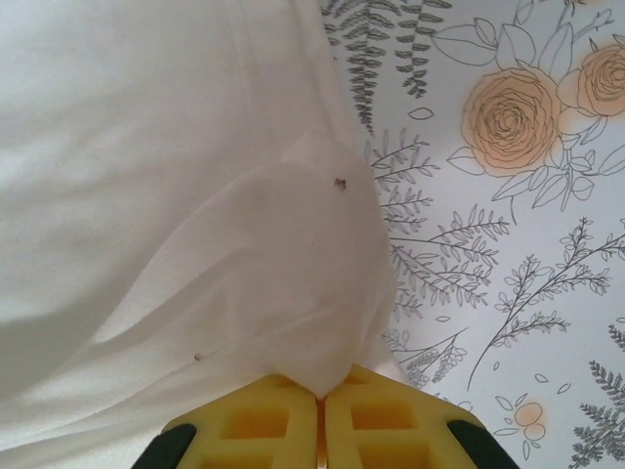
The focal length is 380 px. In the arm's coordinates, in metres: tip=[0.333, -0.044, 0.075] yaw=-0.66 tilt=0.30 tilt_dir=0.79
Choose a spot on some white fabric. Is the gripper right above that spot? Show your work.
White fabric: at (195, 195)
Spot straight below the gripper: (311, 300)
Error right in the picture ≈ -0.044 m
Error up in the picture ≈ 0.043 m
Picture right, in the arm's axes = (cos(yaw), sin(yaw)) = (cos(-0.66), sin(-0.66)) = (0.790, -0.613)
Picture up, in the arm's axes = (-sin(yaw), cos(yaw)) = (0.613, 0.790)
Move = error right × picture right + error up × picture up = -0.044 × (0.790, -0.613) + 0.043 × (0.613, 0.790) = (-0.008, 0.061) m
Goal = tip + move = (0.333, -0.044) + (-0.008, 0.061) = (0.325, 0.017) m
Distance to move = √((-0.008)² + 0.061²) = 0.062 m
Lined up (within 0.02 m)? 0.062 ≥ 0.02, so no
